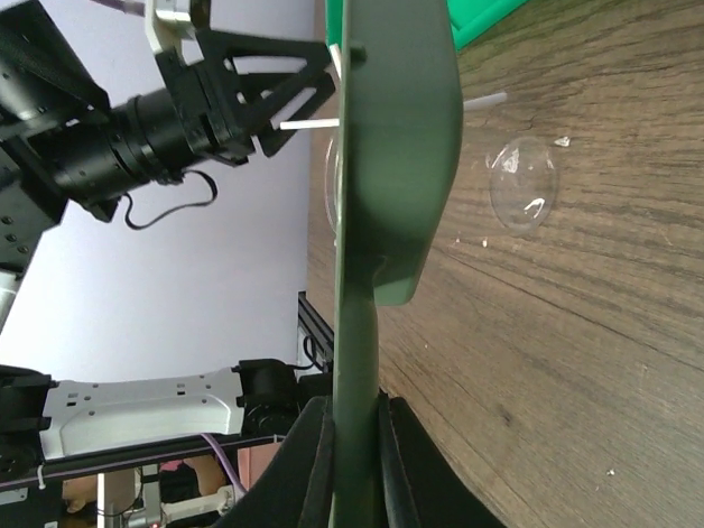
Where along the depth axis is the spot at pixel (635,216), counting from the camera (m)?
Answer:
around 0.207 meters
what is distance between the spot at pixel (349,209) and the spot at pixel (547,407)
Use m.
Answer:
around 0.231 meters
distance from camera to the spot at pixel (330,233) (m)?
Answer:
around 0.654 meters
